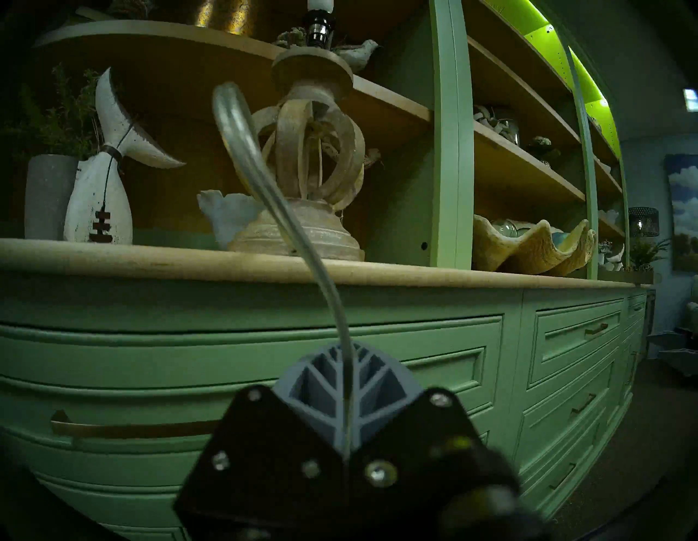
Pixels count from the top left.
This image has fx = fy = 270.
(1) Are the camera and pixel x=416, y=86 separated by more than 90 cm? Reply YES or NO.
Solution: NO
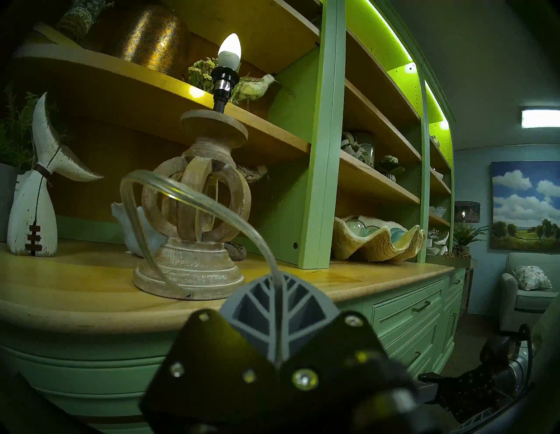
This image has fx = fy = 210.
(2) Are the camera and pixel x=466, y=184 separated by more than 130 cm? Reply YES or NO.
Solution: YES
